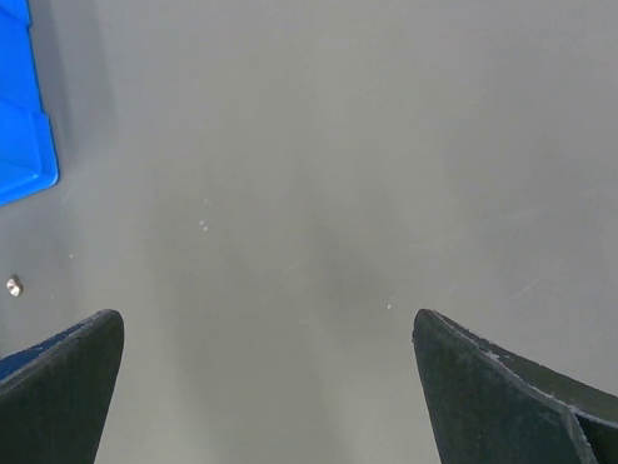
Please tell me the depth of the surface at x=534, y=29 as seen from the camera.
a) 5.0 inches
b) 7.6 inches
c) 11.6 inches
c
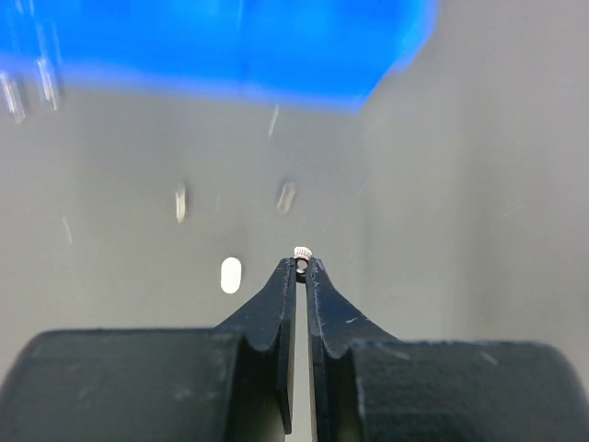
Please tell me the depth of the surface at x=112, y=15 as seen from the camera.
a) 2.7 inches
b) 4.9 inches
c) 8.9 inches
c
